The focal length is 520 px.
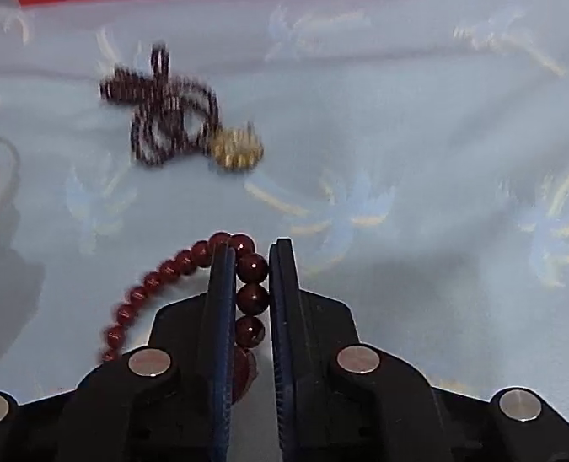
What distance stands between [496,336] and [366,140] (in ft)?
0.28

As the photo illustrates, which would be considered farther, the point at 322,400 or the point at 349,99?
the point at 349,99

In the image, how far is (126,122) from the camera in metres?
0.21

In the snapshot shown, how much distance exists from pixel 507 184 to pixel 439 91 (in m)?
0.05

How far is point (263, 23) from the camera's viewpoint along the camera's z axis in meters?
0.23

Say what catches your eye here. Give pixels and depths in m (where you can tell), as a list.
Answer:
- gold charm [237, 147]: 0.189 m
- red bead bracelet [165, 282]

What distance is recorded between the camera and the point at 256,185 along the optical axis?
0.610 ft

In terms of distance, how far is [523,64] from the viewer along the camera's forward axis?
0.20 metres

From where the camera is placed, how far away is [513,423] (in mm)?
69

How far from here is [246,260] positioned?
0.14 metres

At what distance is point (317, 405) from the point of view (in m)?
0.08

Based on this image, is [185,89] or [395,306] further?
[185,89]

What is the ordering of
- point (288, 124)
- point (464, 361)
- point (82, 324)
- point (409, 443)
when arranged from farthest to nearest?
point (288, 124)
point (82, 324)
point (464, 361)
point (409, 443)

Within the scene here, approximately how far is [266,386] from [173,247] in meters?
0.06

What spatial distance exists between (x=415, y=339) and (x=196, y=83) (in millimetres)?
127

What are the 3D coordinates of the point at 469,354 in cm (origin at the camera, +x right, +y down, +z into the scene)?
(5.5, 3.8, 14.7)

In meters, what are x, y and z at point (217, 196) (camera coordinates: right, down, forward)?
(-0.024, -0.012, 0.185)

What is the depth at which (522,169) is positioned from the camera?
17.3cm
